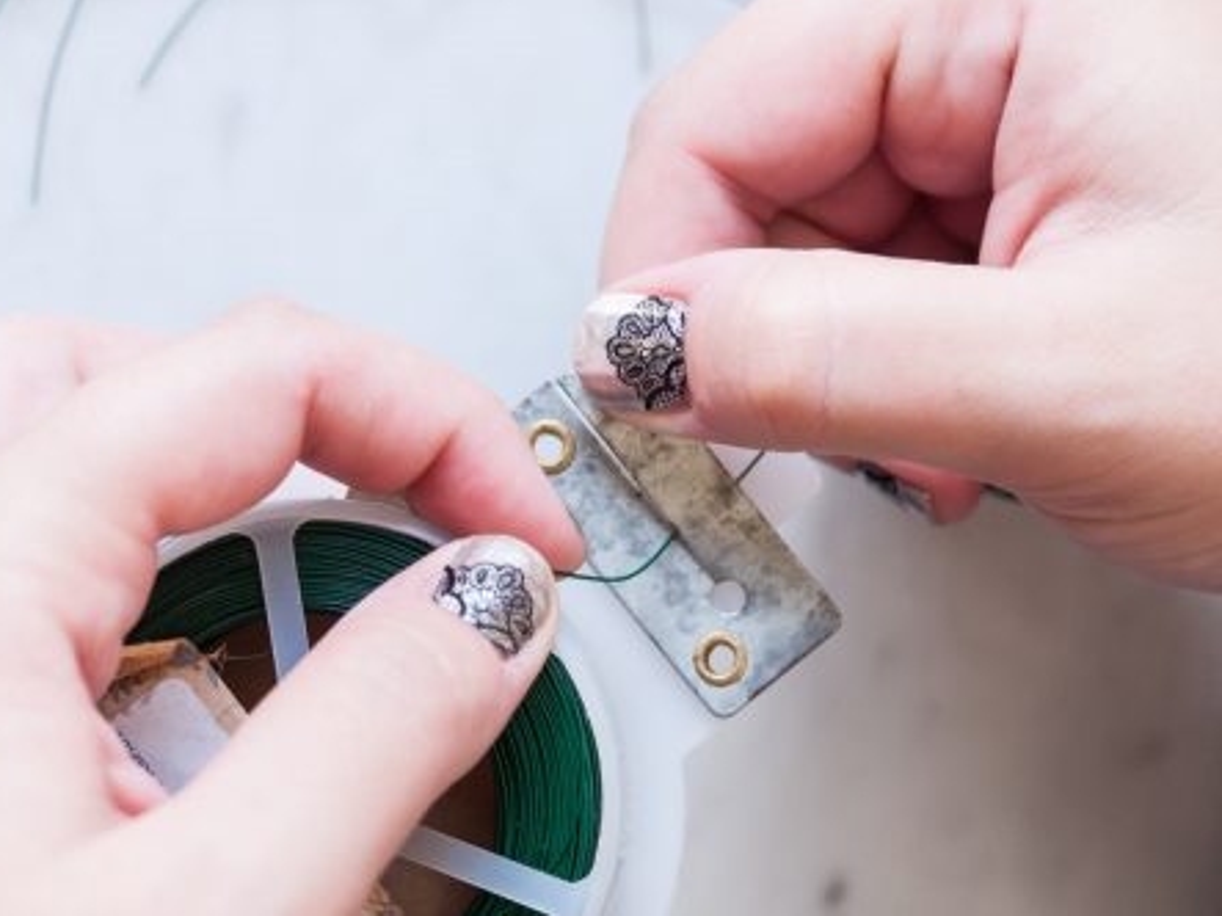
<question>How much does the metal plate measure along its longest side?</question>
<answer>Approx. 4.3 cm</answer>
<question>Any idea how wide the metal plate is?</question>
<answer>Approx. 1.9 cm</answer>
